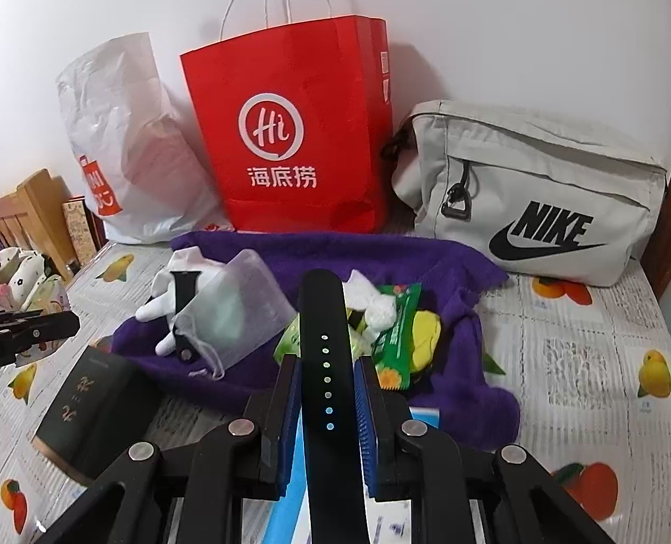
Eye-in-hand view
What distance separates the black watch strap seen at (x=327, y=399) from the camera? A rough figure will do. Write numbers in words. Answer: one hundred fourteen millimetres
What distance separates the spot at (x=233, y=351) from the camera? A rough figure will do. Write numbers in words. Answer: two hundred ninety-six millimetres
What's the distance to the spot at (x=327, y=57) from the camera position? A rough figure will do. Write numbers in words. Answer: two hundred seventy-nine millimetres
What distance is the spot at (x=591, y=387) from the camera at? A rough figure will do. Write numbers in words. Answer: two hundred twenty-six millimetres
